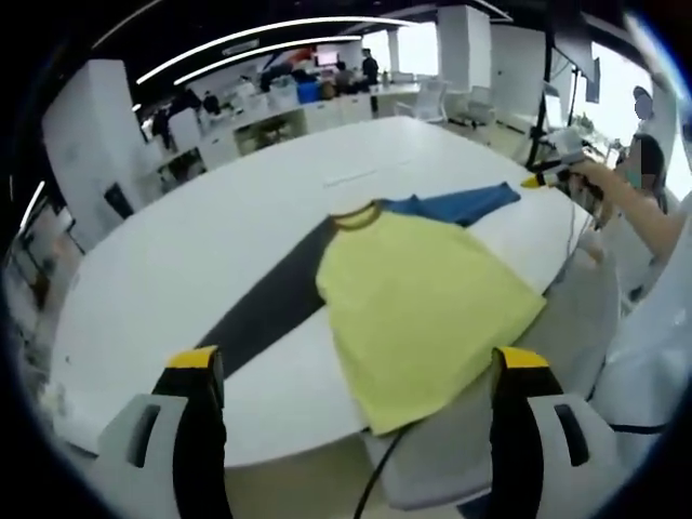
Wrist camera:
Quick sanity check: the dark grey sleeve at (270, 303) more than 80 cm out from the camera? Yes or no? No
Is pixel (454, 438) or is the yellow shirt at (416, 308) the farther one from the camera? The yellow shirt at (416, 308)
Tell me the distance from the viewpoint to the blue sleeve at (460, 202). 53.1 cm
How far away does the white table at (195, 249) sit from the point where this was shot? 51.9 cm
distance from camera to pixel (269, 194)? 66.2 cm
Depth of pixel (228, 104) from the viewer? 398.9 cm
